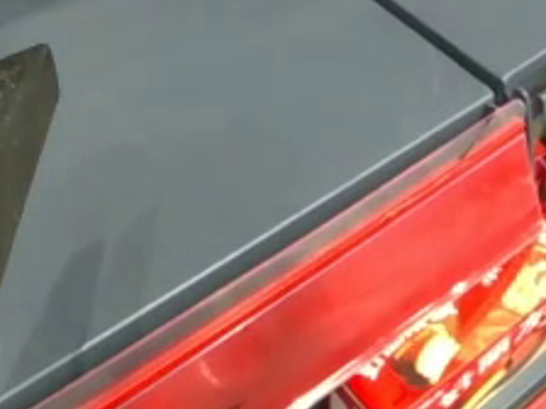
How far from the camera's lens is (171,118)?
24.0 cm

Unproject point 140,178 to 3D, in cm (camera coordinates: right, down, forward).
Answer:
(-3.7, -0.8, 22.6)

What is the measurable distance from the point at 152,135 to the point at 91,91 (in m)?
0.028

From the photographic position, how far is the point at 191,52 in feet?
0.841

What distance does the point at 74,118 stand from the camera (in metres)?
0.240

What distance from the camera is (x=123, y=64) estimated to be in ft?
0.833

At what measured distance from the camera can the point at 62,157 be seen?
0.232 metres

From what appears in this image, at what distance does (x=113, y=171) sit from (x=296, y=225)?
0.180 ft

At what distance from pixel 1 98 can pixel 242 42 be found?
6.09 inches

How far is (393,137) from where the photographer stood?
9.13 inches

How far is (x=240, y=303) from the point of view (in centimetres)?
21.0

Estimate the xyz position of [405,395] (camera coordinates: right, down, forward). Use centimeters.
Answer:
(8.1, 11.5, 49.2)

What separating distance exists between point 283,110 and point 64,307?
8.6 cm

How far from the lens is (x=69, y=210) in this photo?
220 mm

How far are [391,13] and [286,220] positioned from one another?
0.096 metres

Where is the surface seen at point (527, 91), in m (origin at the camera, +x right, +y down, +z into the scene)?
(0.082, -0.036, 0.251)

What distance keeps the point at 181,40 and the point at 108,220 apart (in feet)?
0.242

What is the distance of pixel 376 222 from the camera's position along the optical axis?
8.78 inches
